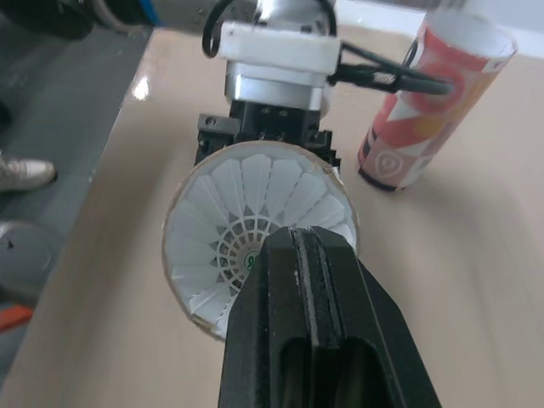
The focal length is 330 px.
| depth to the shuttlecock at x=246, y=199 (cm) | 13.3 |
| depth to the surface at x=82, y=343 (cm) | 20.5 |
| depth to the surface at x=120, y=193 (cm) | 27.0 |
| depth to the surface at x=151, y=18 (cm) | 24.2 |
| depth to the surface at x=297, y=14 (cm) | 18.6 |
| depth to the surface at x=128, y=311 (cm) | 21.9 |
